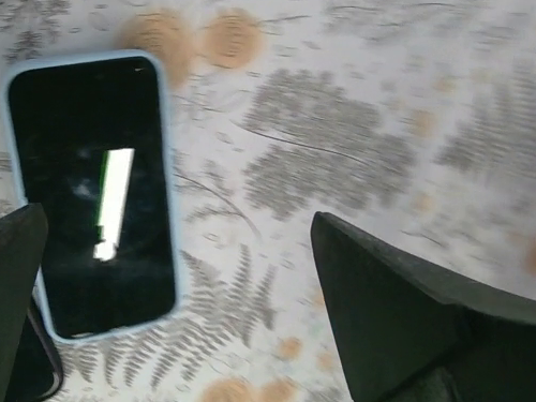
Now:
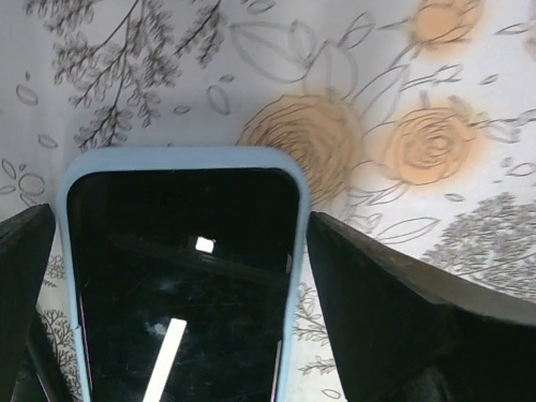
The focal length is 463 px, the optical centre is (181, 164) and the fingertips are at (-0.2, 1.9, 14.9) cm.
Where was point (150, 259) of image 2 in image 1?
[69, 133]
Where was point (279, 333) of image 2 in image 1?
[162, 182]
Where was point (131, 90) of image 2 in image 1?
[39, 19]
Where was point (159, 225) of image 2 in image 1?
[71, 108]
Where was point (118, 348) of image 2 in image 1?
[54, 214]
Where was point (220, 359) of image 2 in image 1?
[129, 208]
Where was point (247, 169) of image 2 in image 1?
[122, 59]
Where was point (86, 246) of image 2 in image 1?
[23, 129]
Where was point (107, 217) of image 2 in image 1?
[35, 106]
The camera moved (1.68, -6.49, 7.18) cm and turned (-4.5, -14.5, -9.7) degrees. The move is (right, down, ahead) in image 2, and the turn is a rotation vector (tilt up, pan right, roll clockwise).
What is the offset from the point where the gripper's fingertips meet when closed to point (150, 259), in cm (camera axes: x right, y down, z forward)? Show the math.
Match in image 1: (69, 133)
Lens distortion: small
Corrected for the turn = (69, 133) rotated by (4.5, 14.5, 9.7) degrees = (197, 89)
Shift in y = 89 - 259 = -170 px
Pixels from centre = 89 - 164 = -75 px
Depth = (focal length × move down - pixels from centre × move ahead) / shift = (463 × (-6.49) - (-75) × 7.18) / (-170) = (-3004.87 - (-538.5)) / (-170) = -2466.37 / (-170) = 14.5 cm
Right of the camera = (x - centre x) × depth / focal length = (150 - 181) × 14.5 / 463 = -1.0 cm
Down from the camera = (y - centre y) × depth / focal length = (259 - 164) × 14.5 / 463 = 3.0 cm
Offset = (right, down, depth) - fingertips = (-1.0, 3.0, 14.5) - (-0.2, 1.9, 14.9) = (-0.8, 1.1, -0.4) cm
Between the fingers? yes
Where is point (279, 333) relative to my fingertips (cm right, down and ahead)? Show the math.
Match in image 1: (162, 182)
Lens distortion: small
Corrected for the turn = (162, 182) rotated by (4.5, 14.5, 9.7) degrees = (280, 152)
Shift in y = 152 - 333 = -181 px
Pixels from centre = 152 - 164 = -12 px
Depth = (focal length × move down - pixels from centre × move ahead) / shift = (463 × (-6.49) - (-12) × 7.18) / (-181) = (-3004.87 - (-86.16)) / (-181) = -2918.71 / (-181) = 16.1 cm
Right of the camera = (x - centre x) × depth / focal length = (279 - 181) × 16.1 / 463 = 3.4 cm
Down from the camera = (y - centre y) × depth / focal length = (333 - 164) × 16.1 / 463 = 5.9 cm
Offset = (right, down, depth) - fingertips = (3.4, 5.9, 16.1) - (-0.2, 1.9, 14.9) = (3.6, 4.0, 1.2) cm
Between the fingers? no
